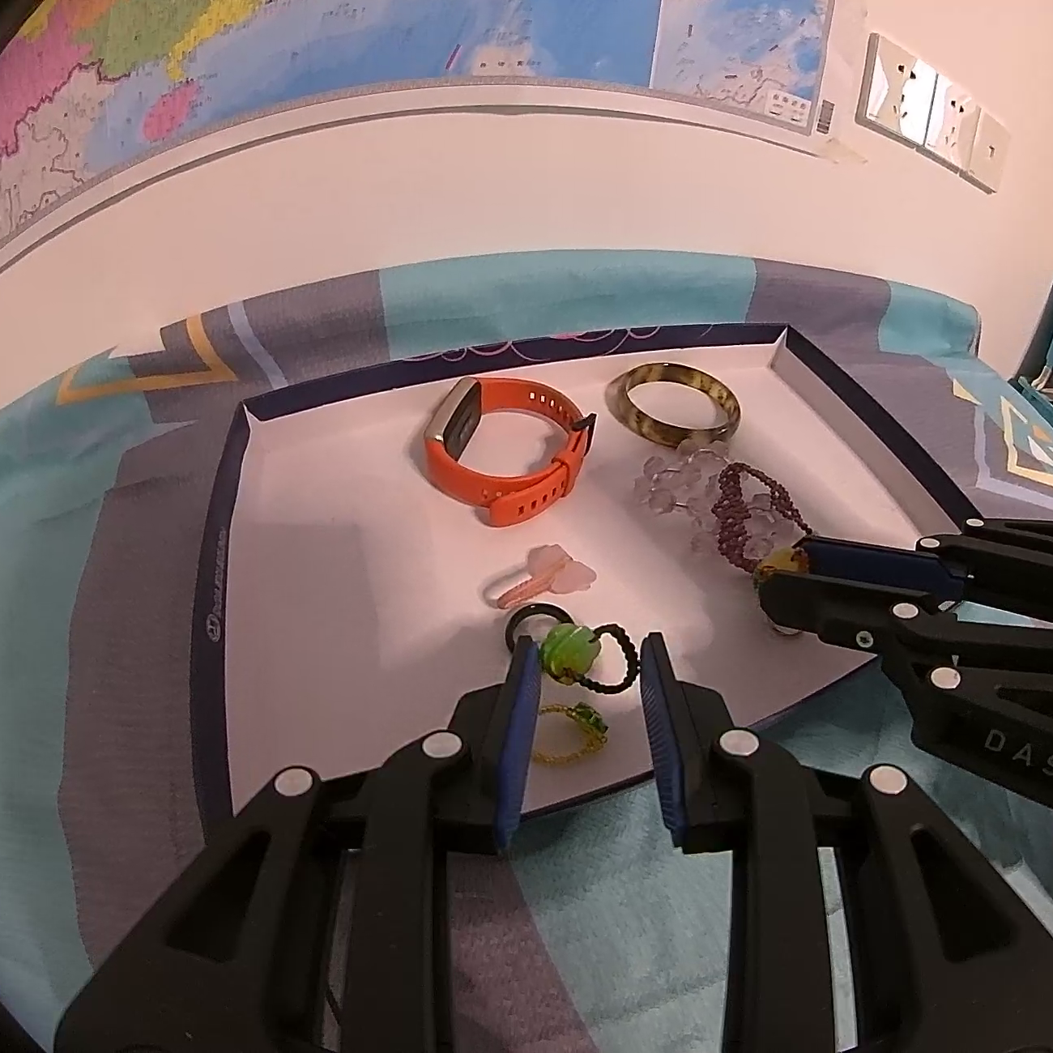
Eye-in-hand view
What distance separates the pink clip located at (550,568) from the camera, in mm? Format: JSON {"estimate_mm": 166}
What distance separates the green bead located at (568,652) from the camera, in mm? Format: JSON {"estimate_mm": 119}
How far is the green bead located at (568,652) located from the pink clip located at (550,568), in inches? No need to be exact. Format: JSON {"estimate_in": 2}
